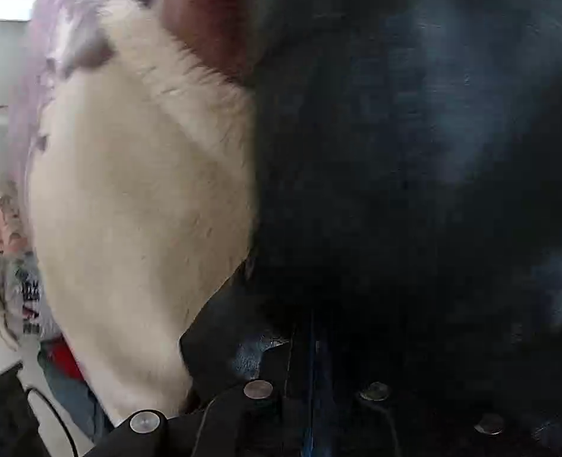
[request] Guess how far the surface at (516, 32) is from the lens. Use m. Roughly is fine. Just the number.
[reply] 0.07
[request] How far back from the surface at (442, 431) is the surface at (370, 274) along the optical axis? Use m. Roughly is fine. Just the number.
[reply] 0.05
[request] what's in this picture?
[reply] a blurry close-up of a big dark surface next to some cream fleecy fabric, with black gripper parts along the bottom and some clutter off to the left.
[request] At what distance from the camera does the surface at (306, 190) appear? Use m. Roughly is fine. Just the number.
[reply] 0.11
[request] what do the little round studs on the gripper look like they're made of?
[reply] metal
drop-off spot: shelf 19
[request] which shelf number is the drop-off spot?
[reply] shelf 19
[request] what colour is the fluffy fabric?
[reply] cream
[request] Check whether the point near (529, 128) lies at a greater depth than the surface at (471, 308). (Y/N)
[reply] N
